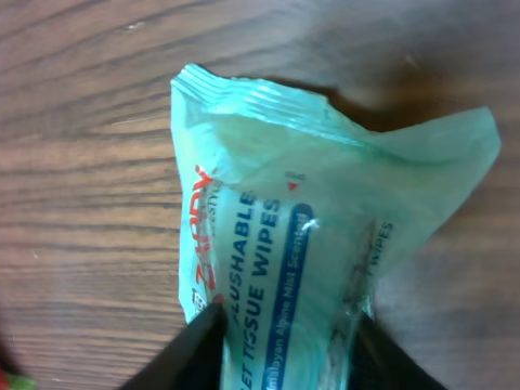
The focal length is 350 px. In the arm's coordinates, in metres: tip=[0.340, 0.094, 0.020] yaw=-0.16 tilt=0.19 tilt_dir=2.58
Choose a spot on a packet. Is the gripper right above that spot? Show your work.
Packet: pixel (320, 196)
Where the gripper would land: (280, 322)
Gap right in the picture ≈ 0.009 m
Gap up in the picture ≈ 0.038 m
Picture right, in the arm's axes = (cos(yaw), sin(yaw)) = (cos(-0.16), sin(-0.16)) = (0.987, -0.159)
Picture up, in the arm's axes = (-sin(yaw), cos(yaw)) = (0.159, 0.987)
Move = gap right × picture right + gap up × picture up = 0.009 × (0.987, -0.159) + 0.038 × (0.159, 0.987) = (0.015, 0.036) m
Goal = tip + move = (0.340, 0.094) + (0.015, 0.036) = (0.355, 0.130) m
Distance to move = √(0.015² + 0.036²) = 0.039 m
Lined up (within 0.02 m)? 0.039 ≥ 0.02, so no
